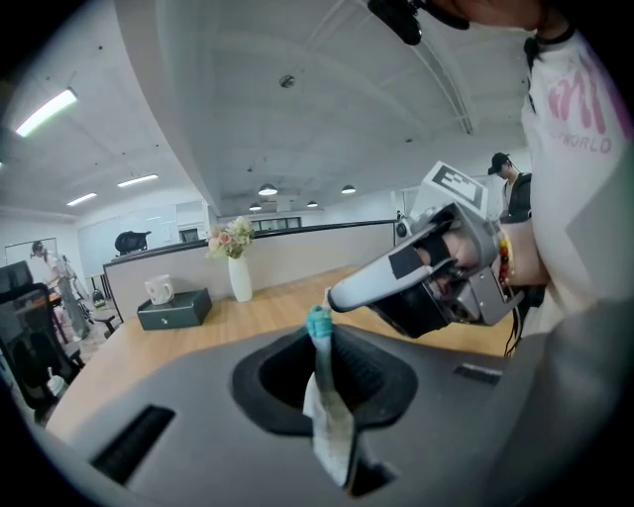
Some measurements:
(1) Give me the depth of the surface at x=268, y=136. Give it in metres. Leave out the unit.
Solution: 2.85
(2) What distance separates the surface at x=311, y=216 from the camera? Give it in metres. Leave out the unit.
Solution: 6.26
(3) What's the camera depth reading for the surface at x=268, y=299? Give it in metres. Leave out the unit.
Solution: 0.54
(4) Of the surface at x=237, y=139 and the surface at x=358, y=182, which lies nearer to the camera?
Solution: surface at x=237, y=139
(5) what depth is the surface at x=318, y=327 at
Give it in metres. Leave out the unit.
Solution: 0.10
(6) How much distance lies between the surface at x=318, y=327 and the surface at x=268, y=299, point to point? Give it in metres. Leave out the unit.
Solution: 0.50
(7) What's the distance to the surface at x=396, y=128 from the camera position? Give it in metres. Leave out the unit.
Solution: 2.88
